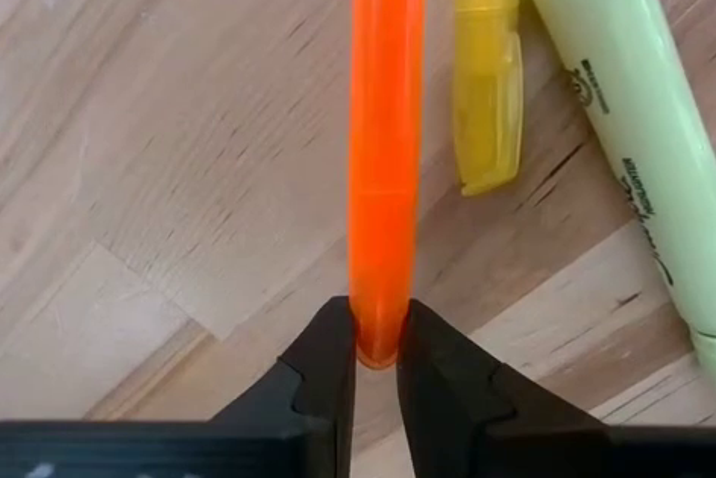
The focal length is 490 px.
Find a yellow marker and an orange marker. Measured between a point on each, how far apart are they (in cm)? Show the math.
Yellow marker: at (486, 85), depth ≈ 10.1 cm
Orange marker: at (386, 143), depth ≈ 8.3 cm
Difference in the image plane ≈ 2.7 cm
Depth difference = 10.1 - 8.3 = 1.8 cm
Straight-line distance = √(difference in the image plane² + depth difference²) = √(2.7² + 1.8²) = 3.2 cm
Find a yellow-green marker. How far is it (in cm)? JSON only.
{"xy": [651, 175], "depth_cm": 10.1}
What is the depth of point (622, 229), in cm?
12.1
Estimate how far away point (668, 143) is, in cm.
9.7
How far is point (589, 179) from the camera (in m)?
0.117
